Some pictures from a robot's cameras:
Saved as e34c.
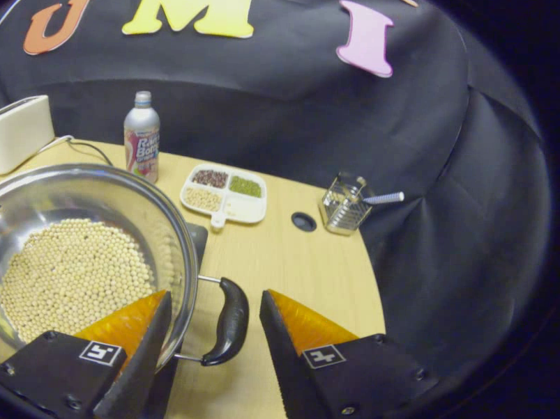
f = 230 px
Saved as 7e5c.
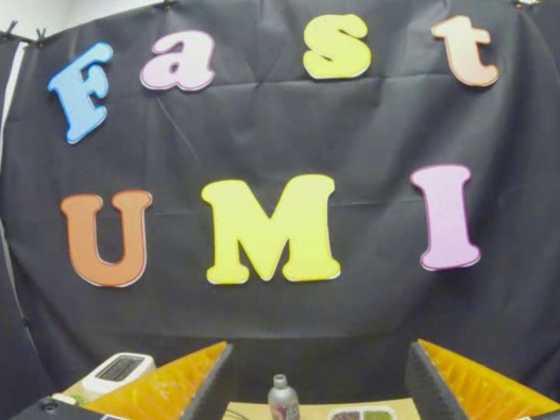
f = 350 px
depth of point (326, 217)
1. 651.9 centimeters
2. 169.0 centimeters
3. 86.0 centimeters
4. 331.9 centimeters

3

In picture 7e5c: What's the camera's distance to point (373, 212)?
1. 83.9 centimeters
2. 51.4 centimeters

1

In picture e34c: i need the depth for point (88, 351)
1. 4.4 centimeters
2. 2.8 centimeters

1

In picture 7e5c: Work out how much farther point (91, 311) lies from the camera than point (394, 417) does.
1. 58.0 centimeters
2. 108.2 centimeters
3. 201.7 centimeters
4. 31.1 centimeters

4

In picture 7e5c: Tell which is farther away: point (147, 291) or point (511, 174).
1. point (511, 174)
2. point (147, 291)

2

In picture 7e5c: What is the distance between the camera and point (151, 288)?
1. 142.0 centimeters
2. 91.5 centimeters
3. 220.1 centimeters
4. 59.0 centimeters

2

